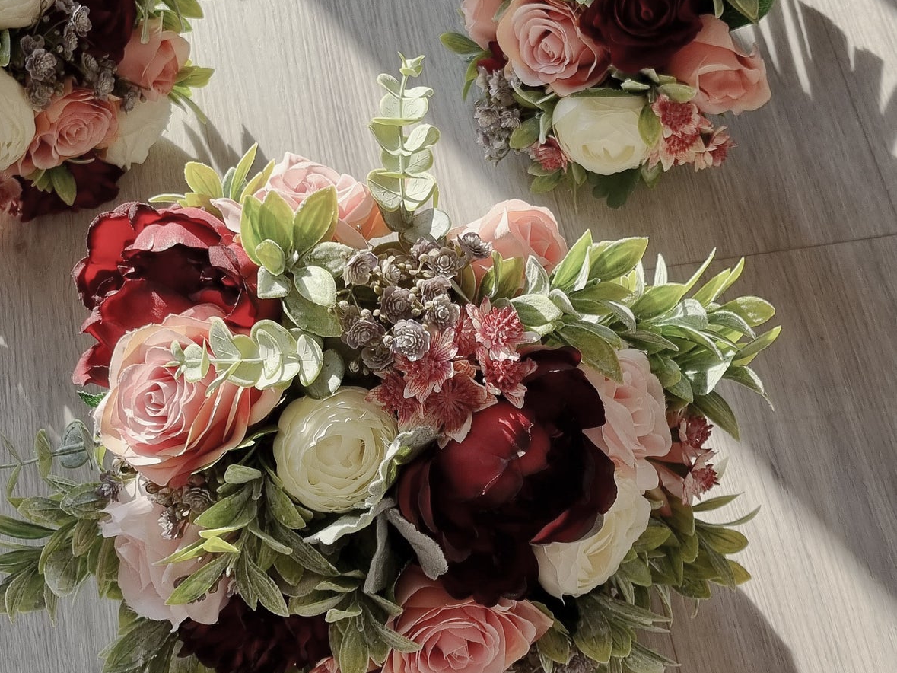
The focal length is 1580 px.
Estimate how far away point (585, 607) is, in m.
0.832
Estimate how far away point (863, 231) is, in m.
1.087
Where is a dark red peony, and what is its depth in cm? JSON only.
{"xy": [513, 483], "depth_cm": 71.6}
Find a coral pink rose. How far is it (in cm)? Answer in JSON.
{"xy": [172, 402], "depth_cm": 73.5}
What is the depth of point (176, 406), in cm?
73.3
